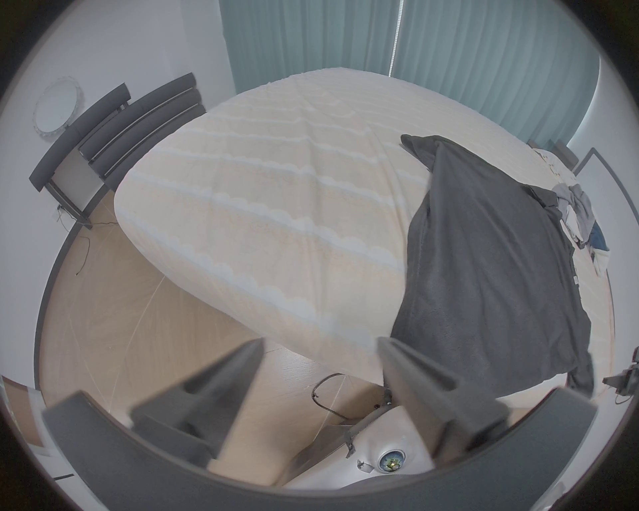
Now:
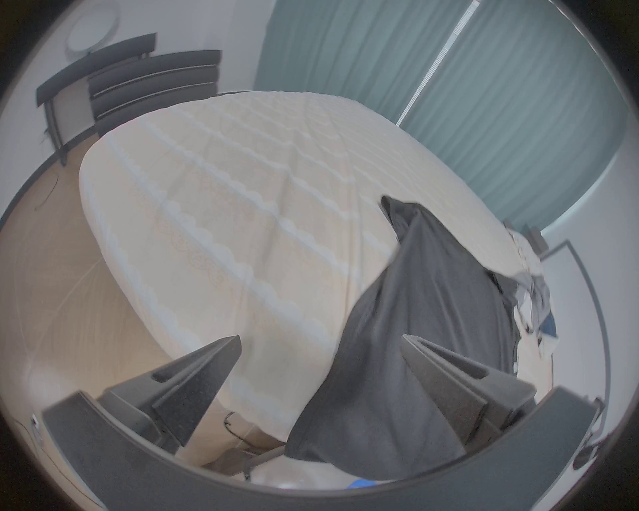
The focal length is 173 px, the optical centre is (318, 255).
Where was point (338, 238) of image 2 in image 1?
[375, 178]
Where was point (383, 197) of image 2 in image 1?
[403, 136]
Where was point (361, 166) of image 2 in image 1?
[371, 119]
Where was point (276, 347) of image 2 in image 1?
[352, 277]
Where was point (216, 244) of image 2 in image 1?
[271, 210]
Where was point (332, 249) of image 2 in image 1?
[373, 189]
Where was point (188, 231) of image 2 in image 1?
[243, 208]
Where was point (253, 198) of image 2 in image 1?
[289, 168]
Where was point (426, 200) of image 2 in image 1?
[443, 132]
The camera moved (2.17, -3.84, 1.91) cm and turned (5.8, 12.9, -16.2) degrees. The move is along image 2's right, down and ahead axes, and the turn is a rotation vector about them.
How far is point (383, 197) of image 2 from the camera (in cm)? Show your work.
Same point in image 1: (403, 136)
Lens distortion: too large to triangulate
Depth ≈ 27.5 cm
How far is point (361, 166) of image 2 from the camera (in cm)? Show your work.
Same point in image 1: (371, 119)
Lens distortion: too large to triangulate
Depth ≈ 33.3 cm
